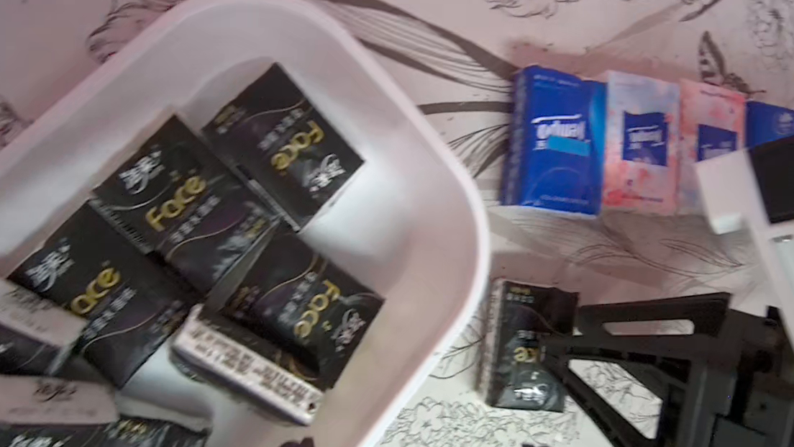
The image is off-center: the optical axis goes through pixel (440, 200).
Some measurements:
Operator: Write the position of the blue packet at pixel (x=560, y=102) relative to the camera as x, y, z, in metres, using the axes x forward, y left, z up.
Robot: 0.261, -0.076, 0.048
